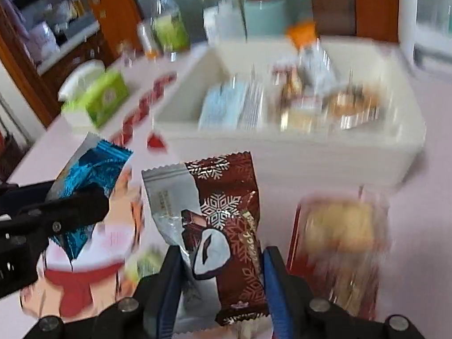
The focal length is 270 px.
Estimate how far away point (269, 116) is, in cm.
32.8
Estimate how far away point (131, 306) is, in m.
0.076
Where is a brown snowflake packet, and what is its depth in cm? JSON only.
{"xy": [205, 202], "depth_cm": 12.2}
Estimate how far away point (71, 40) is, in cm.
129.8
